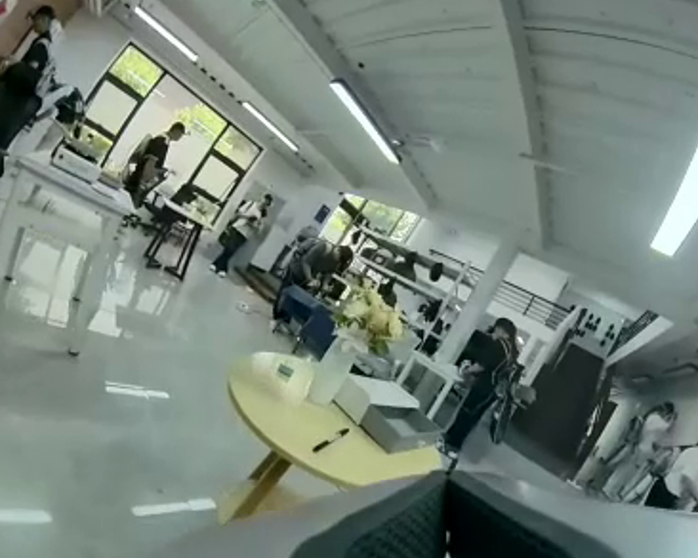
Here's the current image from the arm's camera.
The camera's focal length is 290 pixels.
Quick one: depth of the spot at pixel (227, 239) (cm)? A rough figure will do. Somewhere near 483 cm.
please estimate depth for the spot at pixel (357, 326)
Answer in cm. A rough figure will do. I'd say 63 cm.
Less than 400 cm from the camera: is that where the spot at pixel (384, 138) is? Yep
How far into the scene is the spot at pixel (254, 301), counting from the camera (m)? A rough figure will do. It's 4.68 m away.
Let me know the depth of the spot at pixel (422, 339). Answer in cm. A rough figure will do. Estimated at 324 cm.
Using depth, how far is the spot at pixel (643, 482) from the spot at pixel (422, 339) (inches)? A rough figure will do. I get 112 in.
